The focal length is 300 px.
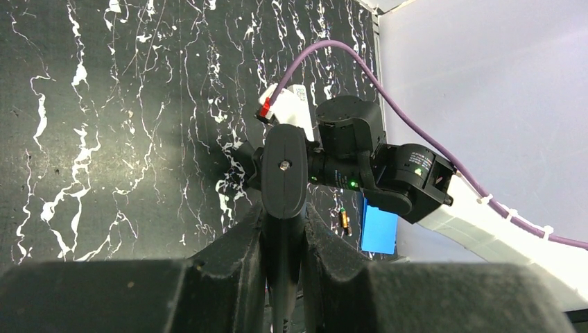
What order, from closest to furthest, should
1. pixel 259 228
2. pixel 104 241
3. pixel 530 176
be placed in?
1. pixel 259 228
2. pixel 104 241
3. pixel 530 176

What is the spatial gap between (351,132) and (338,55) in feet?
1.55

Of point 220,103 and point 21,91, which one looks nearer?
point 21,91

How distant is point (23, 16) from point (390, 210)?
461 millimetres

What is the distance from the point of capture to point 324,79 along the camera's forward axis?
0.69m

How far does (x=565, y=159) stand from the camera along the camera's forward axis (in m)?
0.62

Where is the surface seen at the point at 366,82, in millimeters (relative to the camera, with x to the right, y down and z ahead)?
(213, -239, 820)

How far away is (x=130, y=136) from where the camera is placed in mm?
388

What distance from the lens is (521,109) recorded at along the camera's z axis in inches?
26.52

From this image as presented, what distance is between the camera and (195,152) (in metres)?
0.45

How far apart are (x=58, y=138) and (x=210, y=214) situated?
0.21m

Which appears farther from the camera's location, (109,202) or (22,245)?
(109,202)

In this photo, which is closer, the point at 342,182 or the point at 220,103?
the point at 342,182

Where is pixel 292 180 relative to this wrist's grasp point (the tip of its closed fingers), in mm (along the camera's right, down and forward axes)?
(3, -14, -56)

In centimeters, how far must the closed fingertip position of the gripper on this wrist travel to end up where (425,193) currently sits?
22.5

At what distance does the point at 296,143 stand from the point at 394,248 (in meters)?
0.85

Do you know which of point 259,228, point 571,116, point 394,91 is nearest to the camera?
point 259,228

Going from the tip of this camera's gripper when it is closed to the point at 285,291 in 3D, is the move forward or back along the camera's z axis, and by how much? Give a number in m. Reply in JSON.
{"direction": "back", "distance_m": 0.039}

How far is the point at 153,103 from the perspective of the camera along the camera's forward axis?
41.3 centimetres

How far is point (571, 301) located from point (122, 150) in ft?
1.75

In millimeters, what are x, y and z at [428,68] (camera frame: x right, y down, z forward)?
(391, -283, 835)

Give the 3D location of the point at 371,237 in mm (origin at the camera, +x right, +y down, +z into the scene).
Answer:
(207, 171, 750)

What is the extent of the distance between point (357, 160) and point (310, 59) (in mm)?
386

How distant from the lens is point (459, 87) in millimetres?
772

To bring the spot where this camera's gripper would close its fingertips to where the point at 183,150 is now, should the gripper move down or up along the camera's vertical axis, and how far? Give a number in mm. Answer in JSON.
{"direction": "up", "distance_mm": 46}

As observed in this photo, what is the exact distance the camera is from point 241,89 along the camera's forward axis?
52.1cm

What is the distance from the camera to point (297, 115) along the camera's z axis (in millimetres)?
391
